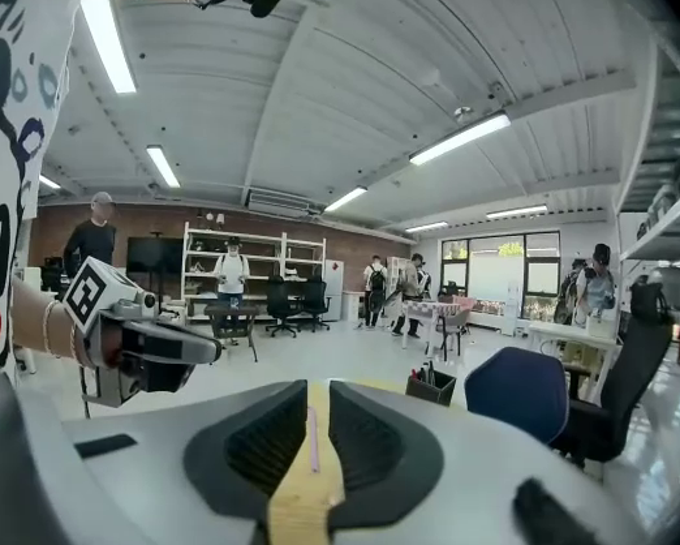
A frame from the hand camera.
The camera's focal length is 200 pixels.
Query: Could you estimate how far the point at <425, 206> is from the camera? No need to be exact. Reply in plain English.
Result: In this image, the depth of the point at <425, 206> is roughly 4.52 m.
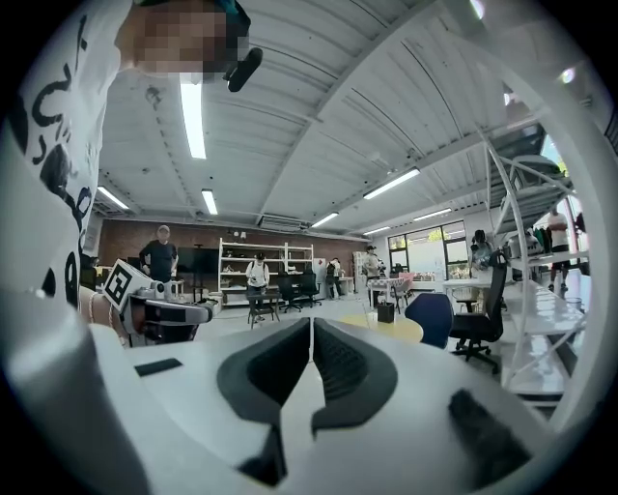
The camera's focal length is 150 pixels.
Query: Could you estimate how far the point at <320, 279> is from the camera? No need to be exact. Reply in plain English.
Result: In this image, the depth of the point at <320, 279> is roughly 5.40 m.
